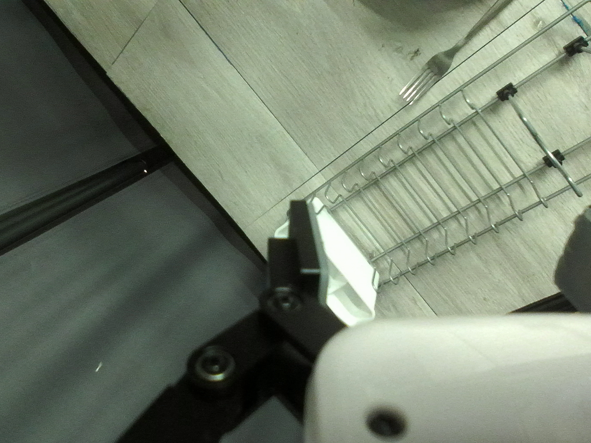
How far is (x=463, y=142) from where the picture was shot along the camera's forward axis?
20.92 inches

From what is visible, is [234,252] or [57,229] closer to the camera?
[57,229]

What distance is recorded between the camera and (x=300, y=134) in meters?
0.584

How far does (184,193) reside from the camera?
2.353 ft

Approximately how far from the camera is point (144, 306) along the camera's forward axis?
1.763 ft

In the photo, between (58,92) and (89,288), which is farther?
(58,92)

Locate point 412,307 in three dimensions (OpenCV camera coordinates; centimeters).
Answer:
(16.3, 12.1, 63.8)

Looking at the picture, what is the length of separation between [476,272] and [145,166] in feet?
1.662

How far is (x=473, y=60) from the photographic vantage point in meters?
0.496

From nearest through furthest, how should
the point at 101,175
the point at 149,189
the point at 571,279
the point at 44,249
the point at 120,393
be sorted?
the point at 571,279
the point at 120,393
the point at 44,249
the point at 101,175
the point at 149,189

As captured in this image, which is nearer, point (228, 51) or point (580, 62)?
point (580, 62)

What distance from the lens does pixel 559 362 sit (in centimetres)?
7.6

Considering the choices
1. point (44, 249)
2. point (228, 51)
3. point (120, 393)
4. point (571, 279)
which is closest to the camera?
point (571, 279)

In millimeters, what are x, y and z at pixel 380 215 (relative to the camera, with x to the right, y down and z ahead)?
(111, -9, 597)

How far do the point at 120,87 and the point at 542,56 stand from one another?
0.532 metres

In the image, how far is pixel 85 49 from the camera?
0.636m

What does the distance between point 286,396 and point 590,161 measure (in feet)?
1.701

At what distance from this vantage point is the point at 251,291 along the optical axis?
26.89 inches

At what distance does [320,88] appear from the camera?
0.553 m

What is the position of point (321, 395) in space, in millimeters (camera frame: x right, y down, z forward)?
(4, 28, 72)

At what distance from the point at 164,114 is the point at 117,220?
16.7 centimetres

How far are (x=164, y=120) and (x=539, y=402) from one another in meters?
0.632

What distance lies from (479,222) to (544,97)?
0.511 feet
